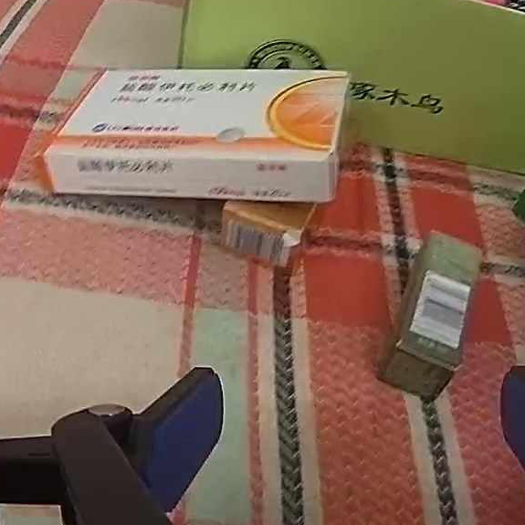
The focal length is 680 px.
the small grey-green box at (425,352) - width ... 2.3 centimeters
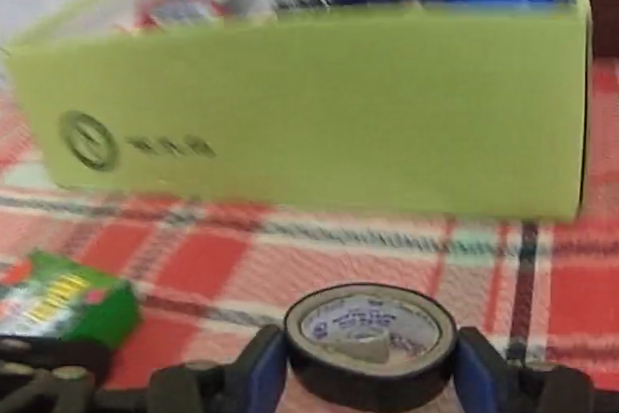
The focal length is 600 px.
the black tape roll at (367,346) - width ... 3.6 centimeters
